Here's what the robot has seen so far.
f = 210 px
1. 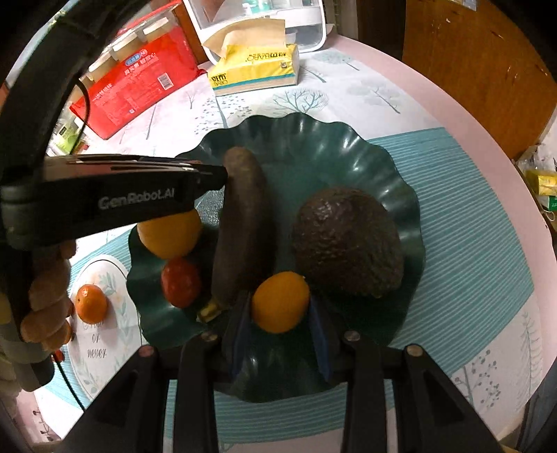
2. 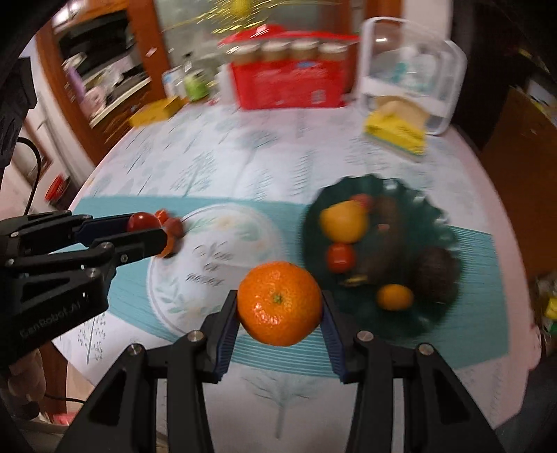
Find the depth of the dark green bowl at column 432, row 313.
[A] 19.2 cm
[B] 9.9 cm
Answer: A
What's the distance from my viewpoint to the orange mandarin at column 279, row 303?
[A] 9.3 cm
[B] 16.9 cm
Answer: A
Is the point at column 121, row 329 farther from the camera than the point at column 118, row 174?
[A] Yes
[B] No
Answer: B
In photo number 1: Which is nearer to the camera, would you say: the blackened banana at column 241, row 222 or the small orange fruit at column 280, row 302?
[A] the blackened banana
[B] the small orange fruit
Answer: B
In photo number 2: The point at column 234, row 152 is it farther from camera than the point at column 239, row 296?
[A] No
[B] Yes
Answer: B
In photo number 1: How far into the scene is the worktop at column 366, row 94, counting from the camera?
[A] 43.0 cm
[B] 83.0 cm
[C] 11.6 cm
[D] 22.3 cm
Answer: D
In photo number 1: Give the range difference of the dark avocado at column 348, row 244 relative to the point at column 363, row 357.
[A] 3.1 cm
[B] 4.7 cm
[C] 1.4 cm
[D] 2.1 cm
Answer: A
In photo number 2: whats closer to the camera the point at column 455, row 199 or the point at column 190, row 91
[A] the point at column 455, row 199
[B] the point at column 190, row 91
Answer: A
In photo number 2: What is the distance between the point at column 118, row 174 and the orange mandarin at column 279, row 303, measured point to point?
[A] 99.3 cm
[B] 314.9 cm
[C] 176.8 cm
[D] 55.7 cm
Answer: D
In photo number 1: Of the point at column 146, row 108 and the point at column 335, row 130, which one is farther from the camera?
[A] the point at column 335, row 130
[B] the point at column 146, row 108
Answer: B
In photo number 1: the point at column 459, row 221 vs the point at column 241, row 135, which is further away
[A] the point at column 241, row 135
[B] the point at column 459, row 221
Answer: A
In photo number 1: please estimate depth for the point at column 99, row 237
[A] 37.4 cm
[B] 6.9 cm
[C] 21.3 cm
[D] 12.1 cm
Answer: C
